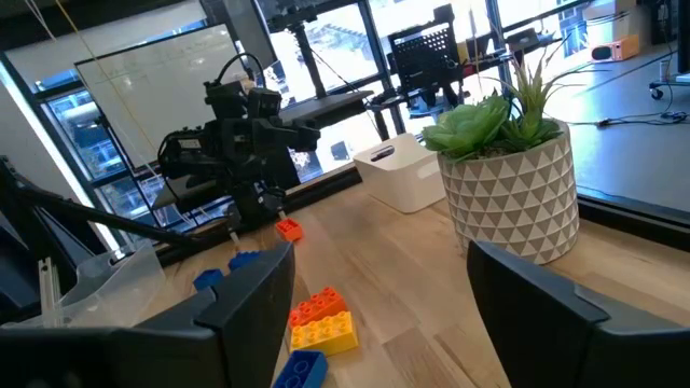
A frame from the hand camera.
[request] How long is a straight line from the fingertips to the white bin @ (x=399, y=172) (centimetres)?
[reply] The gap is 43.4 cm.
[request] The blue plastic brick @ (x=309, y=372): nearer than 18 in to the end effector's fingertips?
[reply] yes
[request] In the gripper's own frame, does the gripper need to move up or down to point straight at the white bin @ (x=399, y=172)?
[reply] It's down.
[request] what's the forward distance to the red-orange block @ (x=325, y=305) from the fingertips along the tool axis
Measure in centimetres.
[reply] 22.1 cm more.
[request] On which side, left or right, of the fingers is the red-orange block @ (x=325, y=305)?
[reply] For the red-orange block @ (x=325, y=305), it's left.
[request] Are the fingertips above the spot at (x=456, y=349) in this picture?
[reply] Yes.
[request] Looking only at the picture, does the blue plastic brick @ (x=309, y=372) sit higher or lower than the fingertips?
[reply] In the picture, the blue plastic brick @ (x=309, y=372) appears lower than the fingertips.
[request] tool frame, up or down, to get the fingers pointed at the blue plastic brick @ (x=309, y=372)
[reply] Shift down.
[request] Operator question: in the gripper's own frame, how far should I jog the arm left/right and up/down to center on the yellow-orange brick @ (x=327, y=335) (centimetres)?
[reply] Move 3.4 cm left and 19.0 cm down.
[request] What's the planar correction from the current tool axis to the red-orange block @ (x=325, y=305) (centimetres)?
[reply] You'd move 4.0 cm left and 19.3 cm down.
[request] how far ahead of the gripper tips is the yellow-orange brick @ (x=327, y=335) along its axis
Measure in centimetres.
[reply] 17.2 cm more.
